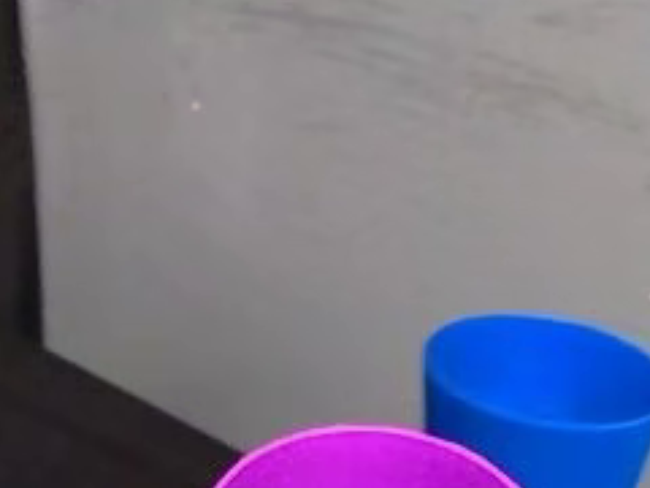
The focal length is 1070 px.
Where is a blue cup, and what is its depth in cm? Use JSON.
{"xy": [597, 402], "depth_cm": 29.8}
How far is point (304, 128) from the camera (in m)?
0.816
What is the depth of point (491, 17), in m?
0.689
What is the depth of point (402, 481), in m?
0.166
